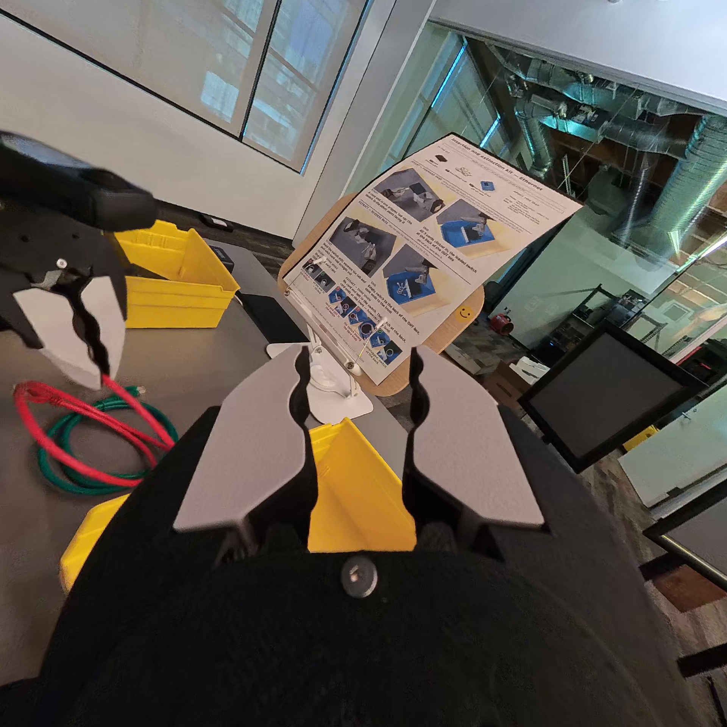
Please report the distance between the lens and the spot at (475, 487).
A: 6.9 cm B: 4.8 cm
A
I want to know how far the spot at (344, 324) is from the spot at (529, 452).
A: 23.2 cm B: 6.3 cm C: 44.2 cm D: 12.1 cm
C
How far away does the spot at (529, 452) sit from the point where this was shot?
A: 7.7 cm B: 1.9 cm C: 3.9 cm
A
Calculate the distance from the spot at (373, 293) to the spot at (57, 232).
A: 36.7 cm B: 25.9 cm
A
